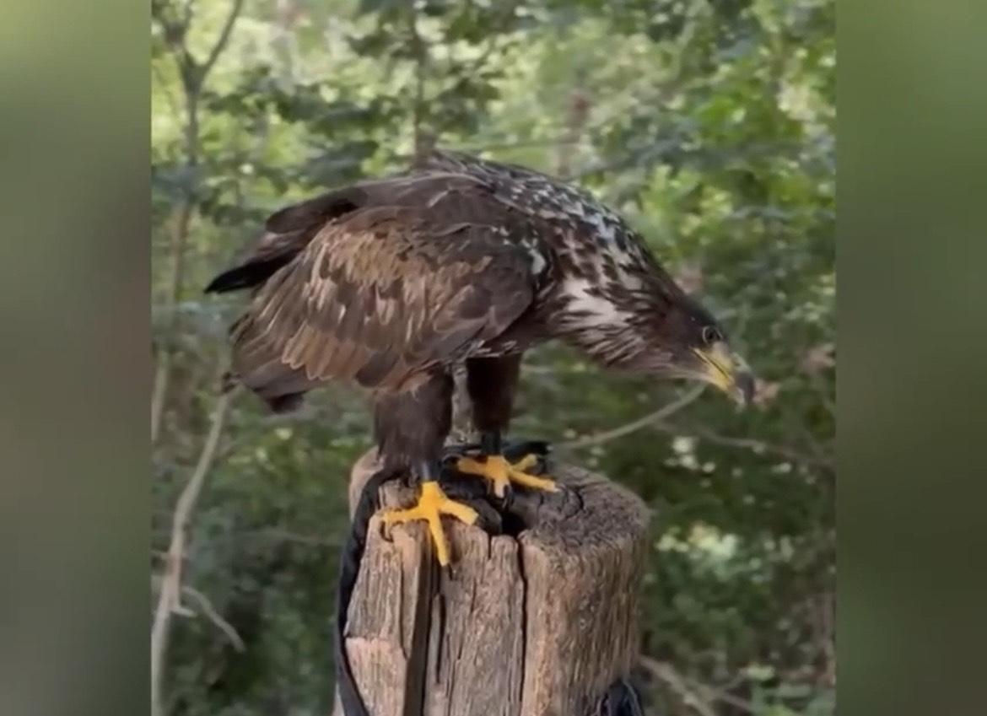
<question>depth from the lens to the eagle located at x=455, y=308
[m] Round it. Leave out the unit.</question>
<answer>2.34</answer>
